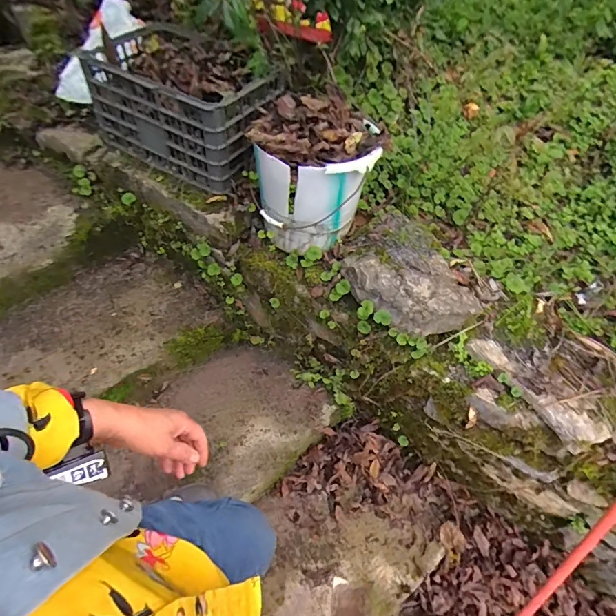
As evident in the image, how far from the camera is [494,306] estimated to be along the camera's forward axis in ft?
3.324

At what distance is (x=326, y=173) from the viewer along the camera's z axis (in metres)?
0.891

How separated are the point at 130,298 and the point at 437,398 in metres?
1.017

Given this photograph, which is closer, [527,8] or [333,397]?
[333,397]

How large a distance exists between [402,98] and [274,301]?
36.52 inches

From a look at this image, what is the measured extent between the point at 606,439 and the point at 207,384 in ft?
3.550

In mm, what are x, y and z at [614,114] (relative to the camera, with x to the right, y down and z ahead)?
(1204, -761, 1579)

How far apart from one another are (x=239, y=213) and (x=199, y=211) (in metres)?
0.115

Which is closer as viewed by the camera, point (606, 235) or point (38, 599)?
point (38, 599)

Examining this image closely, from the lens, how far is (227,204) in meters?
1.164

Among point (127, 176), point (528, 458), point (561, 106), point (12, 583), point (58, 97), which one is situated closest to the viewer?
point (12, 583)

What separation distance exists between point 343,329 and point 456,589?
839 mm

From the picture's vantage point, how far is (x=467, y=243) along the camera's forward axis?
3.972 ft

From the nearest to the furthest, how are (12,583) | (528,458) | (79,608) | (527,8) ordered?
(12,583), (79,608), (528,458), (527,8)

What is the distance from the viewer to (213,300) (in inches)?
52.28

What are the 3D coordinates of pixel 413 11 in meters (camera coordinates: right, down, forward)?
(0.395, -1.115, 1.514)

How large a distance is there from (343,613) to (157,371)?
0.833 metres

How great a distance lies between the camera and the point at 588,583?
119.8cm

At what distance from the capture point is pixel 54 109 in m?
1.460

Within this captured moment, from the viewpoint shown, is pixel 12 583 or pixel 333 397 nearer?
pixel 12 583

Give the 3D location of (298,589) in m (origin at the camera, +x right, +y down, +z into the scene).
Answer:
(-0.026, 0.786, 1.124)

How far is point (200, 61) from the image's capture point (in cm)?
110.7

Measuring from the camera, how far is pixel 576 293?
3.628ft
